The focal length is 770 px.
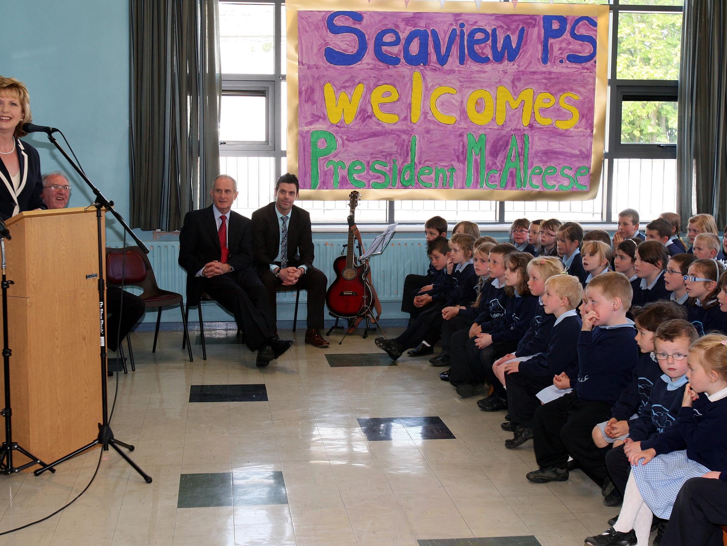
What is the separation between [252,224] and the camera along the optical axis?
5630 mm

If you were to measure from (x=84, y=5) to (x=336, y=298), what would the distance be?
298 centimetres

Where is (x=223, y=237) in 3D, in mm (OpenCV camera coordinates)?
(-998, -250, 5485)

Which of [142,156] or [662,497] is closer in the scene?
[662,497]

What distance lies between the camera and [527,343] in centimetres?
378

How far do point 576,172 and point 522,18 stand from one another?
140 centimetres

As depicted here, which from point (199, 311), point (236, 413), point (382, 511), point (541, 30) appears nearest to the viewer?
point (382, 511)

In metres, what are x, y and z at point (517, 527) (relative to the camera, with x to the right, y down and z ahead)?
(0.55, 0.91, 2.73)

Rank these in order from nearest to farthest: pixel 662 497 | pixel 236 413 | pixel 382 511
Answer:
pixel 662 497 → pixel 382 511 → pixel 236 413

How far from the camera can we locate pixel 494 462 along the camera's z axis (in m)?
3.38

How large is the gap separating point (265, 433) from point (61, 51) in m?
3.83

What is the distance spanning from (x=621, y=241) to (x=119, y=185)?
3856mm

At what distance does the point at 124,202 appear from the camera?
6.21 metres

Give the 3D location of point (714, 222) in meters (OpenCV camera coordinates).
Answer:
(2.56, -0.36, 5.55)

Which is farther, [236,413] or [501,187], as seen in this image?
[501,187]

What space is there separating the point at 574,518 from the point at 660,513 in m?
0.48

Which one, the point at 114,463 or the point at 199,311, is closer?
the point at 114,463

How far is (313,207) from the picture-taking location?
674 centimetres

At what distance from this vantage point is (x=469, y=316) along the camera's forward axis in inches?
190

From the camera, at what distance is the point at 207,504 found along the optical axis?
2920mm

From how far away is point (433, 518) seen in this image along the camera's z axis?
2806 millimetres

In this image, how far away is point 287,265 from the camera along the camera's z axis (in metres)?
5.91

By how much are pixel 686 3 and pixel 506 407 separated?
4329mm
